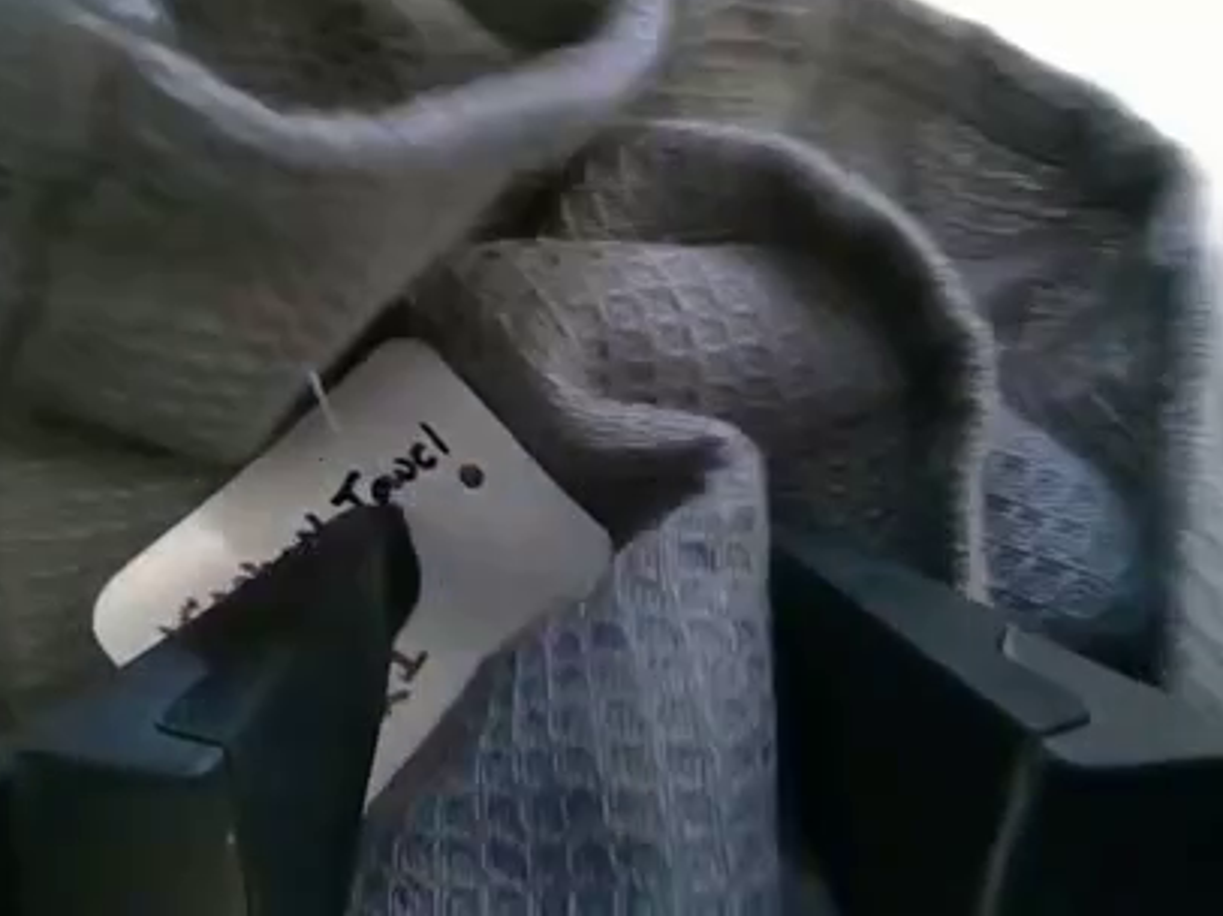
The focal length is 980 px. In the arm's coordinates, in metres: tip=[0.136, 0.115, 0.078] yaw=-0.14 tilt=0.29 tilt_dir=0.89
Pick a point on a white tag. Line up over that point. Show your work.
White tag: at (471, 567)
Going straight down, the gripper lands at: (576, 546)
Error right in the picture ~ -0.013 m
Error up in the picture ~ 0.001 m
Picture right, in the arm's axes = (cos(yaw), sin(yaw)) = (cos(-0.14), sin(-0.14)) = (0.990, -0.140)
Picture up, in the arm's axes = (-sin(yaw), cos(yaw)) = (0.140, 0.990)
Move = error right * picture right + error up * picture up = -0.013 * (0.990, -0.140) + 0.001 * (0.140, 0.990) = (-0.013, 0.003) m
Target = tip + move = (0.136, 0.115) + (-0.013, 0.003) = (0.123, 0.118) m
Distance to move = sqrt((-0.013)**2 + 0.003**2) = 0.013 m
Lined up to begin with (within 0.02 m)? 0.013 < 0.02, so yes
